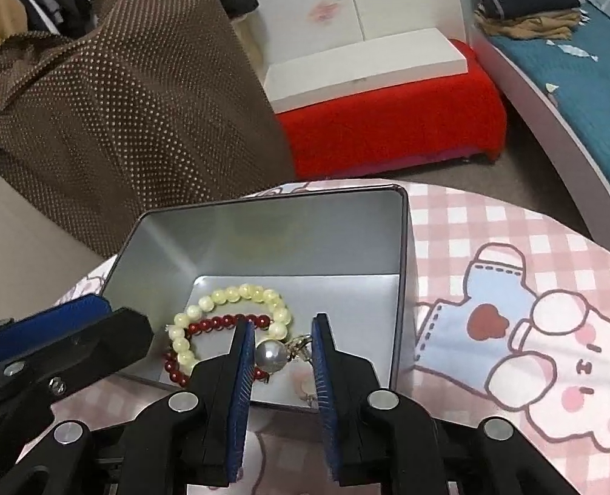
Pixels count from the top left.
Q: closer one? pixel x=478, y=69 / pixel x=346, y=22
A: pixel x=478, y=69
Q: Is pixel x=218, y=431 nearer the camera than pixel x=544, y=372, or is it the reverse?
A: pixel x=218, y=431
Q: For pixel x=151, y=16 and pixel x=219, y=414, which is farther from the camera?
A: pixel x=151, y=16
